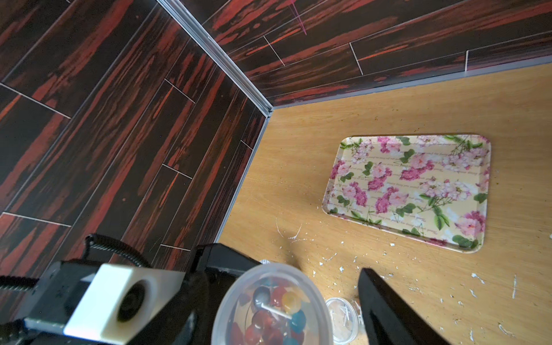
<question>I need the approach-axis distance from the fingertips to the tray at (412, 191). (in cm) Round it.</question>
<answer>roughly 28 centimetres</answer>
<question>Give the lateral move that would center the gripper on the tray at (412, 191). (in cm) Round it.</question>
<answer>right 27 centimetres</answer>
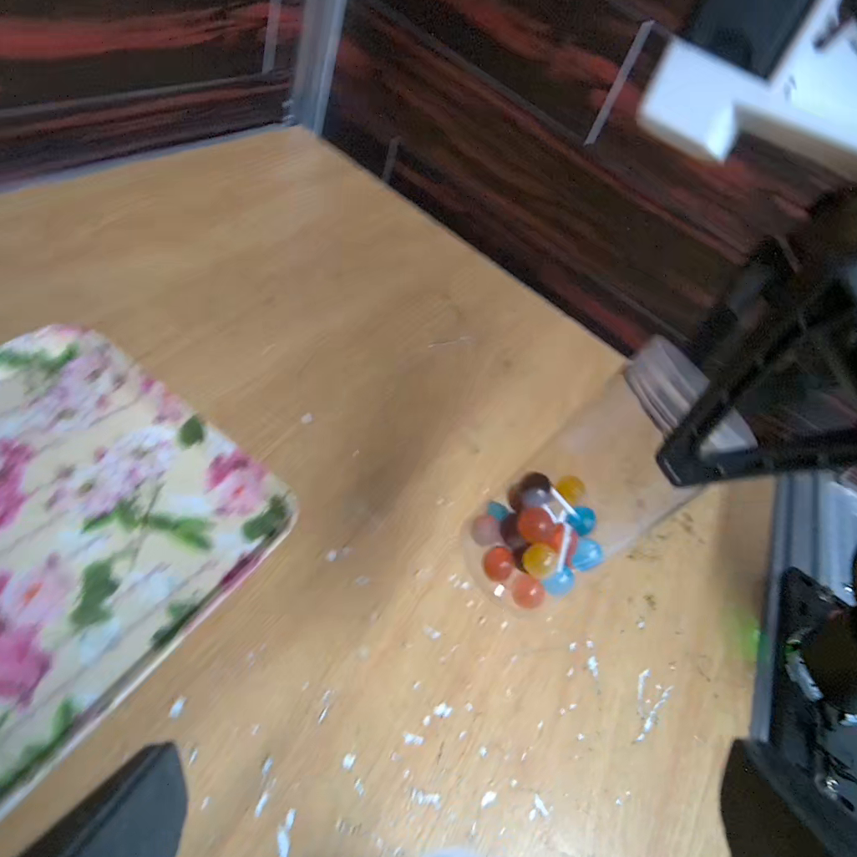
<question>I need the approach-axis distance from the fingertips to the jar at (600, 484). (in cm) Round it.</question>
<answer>roughly 14 centimetres</answer>
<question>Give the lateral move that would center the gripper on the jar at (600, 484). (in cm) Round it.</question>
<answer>right 6 centimetres</answer>
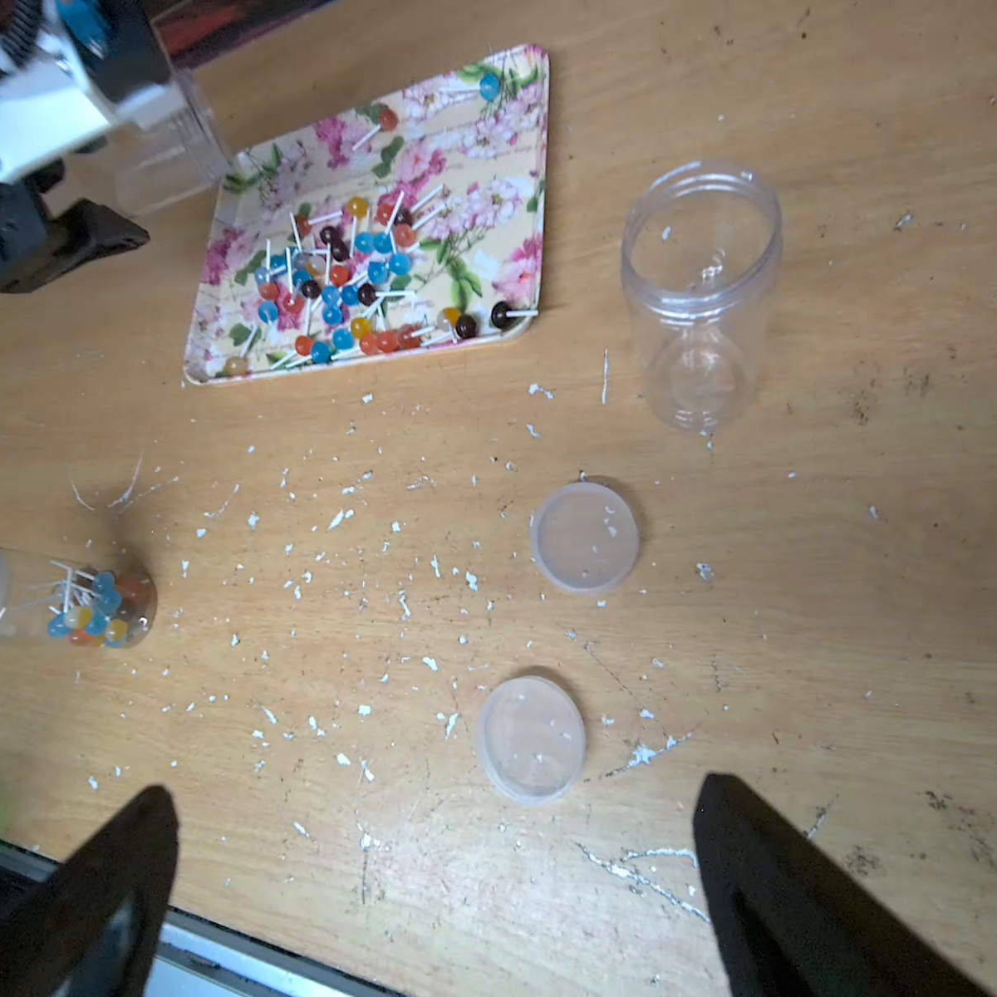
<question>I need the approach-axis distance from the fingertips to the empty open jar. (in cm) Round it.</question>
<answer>roughly 14 centimetres</answer>
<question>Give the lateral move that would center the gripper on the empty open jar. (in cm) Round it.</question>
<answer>right 9 centimetres</answer>
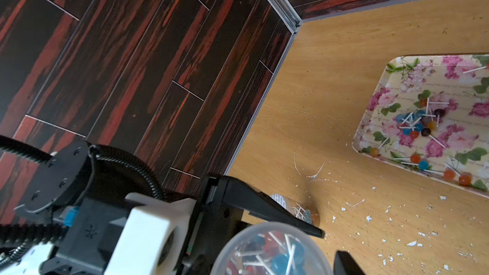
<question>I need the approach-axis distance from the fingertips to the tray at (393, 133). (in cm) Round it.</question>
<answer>roughly 32 centimetres</answer>
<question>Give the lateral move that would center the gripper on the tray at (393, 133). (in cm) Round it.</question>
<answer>right 24 centimetres</answer>
